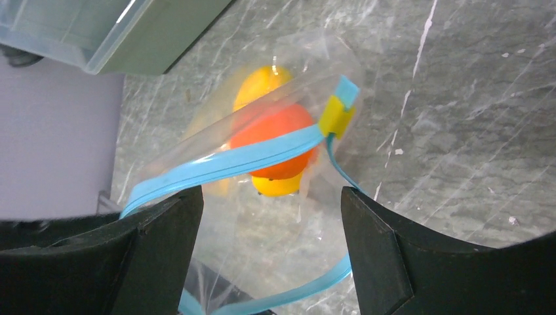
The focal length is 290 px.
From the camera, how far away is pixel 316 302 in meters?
0.351

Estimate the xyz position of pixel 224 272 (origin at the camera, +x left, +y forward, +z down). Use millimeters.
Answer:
(89, 430, 176)

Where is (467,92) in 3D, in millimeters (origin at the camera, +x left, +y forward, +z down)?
(-172, 262, -59)

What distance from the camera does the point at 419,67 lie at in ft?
0.925

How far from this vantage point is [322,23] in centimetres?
33.2

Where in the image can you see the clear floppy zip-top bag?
[278, 246]

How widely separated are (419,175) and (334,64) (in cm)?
15.3

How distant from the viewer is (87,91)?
0.510 metres

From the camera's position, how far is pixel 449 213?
273 millimetres

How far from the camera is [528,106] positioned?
24.0 cm

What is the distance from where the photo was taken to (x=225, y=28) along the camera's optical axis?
0.408 meters

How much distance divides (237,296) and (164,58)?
37.7 cm

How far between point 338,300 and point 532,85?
0.290 meters

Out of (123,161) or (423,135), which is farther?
(123,161)

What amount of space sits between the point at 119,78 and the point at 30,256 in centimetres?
59.0

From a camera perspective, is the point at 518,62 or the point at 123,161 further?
the point at 123,161

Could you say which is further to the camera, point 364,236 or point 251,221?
point 251,221

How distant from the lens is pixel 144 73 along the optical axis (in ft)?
1.467
